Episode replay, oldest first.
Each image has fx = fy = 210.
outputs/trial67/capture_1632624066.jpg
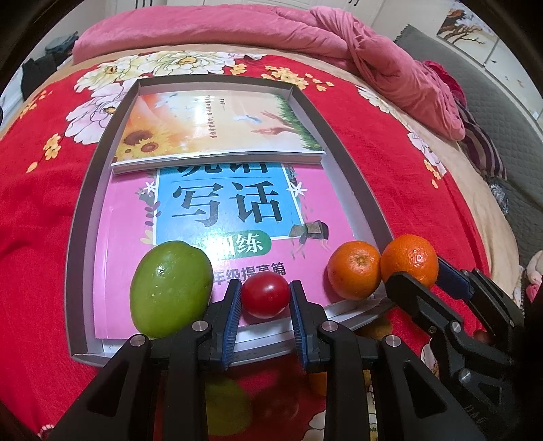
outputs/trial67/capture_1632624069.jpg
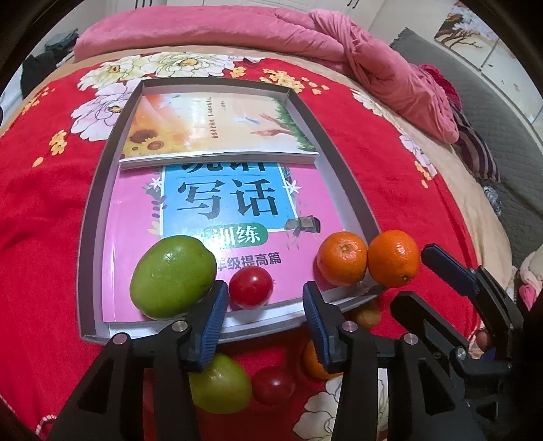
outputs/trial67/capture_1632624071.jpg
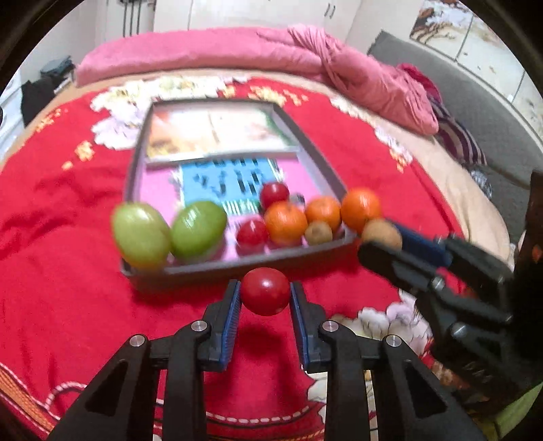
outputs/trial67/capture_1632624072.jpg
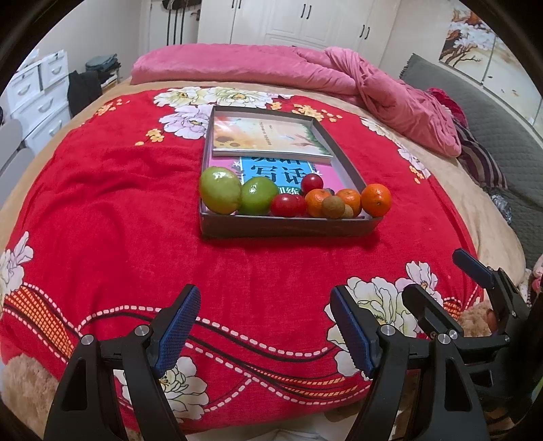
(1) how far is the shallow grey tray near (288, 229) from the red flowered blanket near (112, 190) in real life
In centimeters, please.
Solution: 25.1cm
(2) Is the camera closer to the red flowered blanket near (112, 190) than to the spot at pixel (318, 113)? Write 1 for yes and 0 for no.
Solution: 1
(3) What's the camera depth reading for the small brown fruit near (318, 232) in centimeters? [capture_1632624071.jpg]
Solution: 17.3cm
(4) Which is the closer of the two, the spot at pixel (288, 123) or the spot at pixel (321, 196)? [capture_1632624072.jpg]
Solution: the spot at pixel (321, 196)
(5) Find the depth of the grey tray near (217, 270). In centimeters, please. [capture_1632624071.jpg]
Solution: 14.3cm
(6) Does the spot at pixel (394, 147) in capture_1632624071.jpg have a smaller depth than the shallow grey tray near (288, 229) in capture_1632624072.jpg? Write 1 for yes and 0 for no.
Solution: 0
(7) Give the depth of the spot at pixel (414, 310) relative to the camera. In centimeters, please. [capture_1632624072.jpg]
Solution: 10.6cm
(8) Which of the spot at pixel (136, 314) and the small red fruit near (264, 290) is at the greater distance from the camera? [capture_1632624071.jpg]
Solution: the spot at pixel (136, 314)
